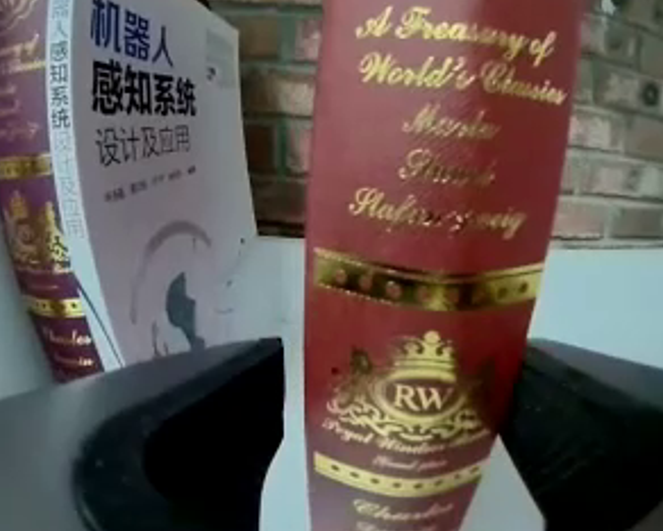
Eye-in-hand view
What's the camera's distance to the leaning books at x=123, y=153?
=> The z-distance from the camera to the leaning books at x=123, y=153 is 13.1 cm.
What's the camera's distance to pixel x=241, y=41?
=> The z-distance from the camera to pixel x=241, y=41 is 30.7 cm.
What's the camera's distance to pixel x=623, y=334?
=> The z-distance from the camera to pixel x=623, y=334 is 33.7 cm.
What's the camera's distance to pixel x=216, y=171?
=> The z-distance from the camera to pixel x=216, y=171 is 22.5 cm.
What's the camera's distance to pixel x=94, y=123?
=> The z-distance from the camera to pixel x=94, y=123 is 11.0 cm.
